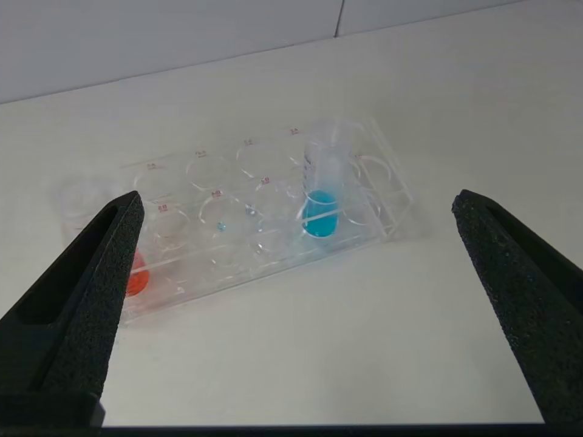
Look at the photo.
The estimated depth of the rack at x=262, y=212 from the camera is 0.352 m.
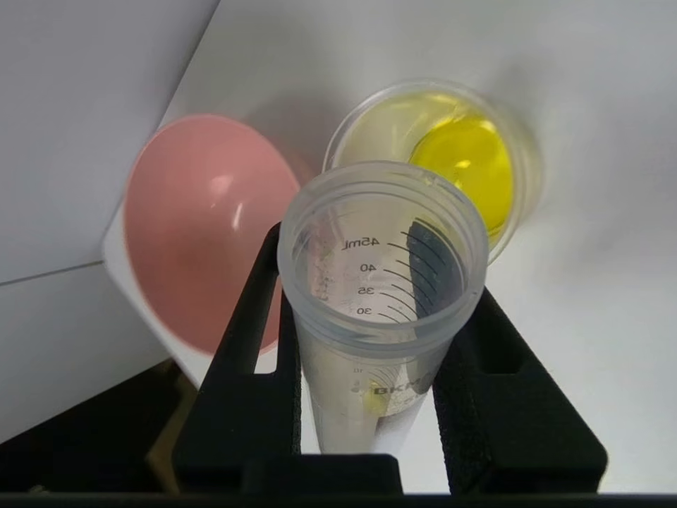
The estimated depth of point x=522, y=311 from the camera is 0.269 m.
